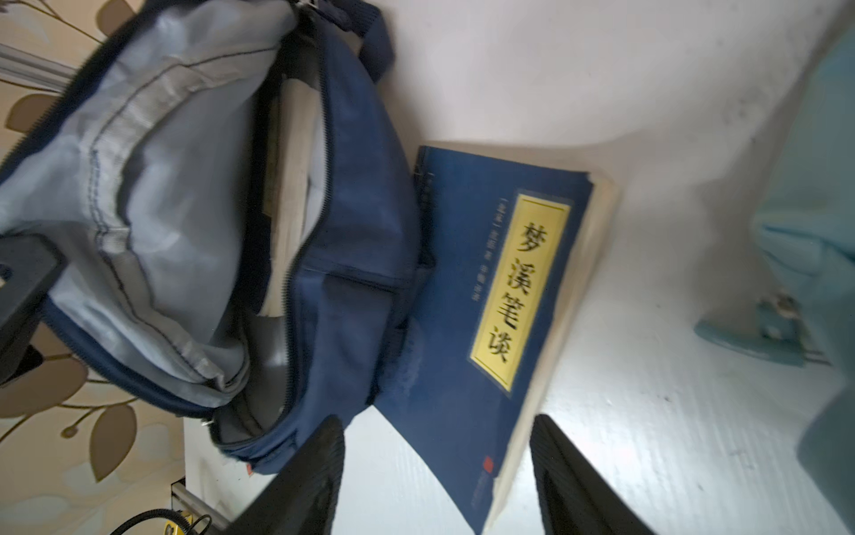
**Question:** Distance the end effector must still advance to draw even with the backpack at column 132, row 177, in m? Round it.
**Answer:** Approx. 0.10 m.

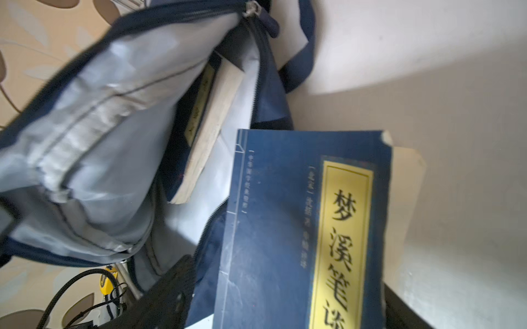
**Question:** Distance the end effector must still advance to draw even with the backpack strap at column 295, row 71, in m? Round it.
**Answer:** Approx. 0.13 m.

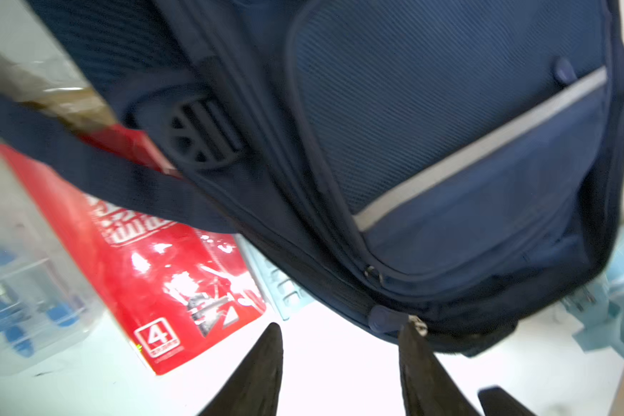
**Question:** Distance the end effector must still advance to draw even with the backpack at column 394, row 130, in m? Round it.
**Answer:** Approx. 0.07 m.

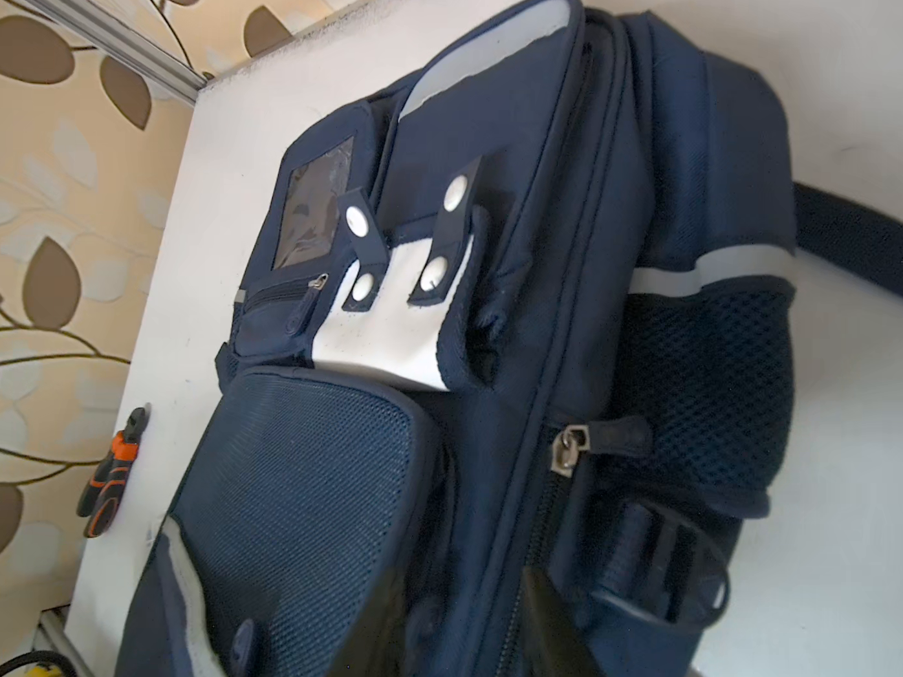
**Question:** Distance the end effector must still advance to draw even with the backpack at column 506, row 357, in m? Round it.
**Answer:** Approx. 0.08 m.

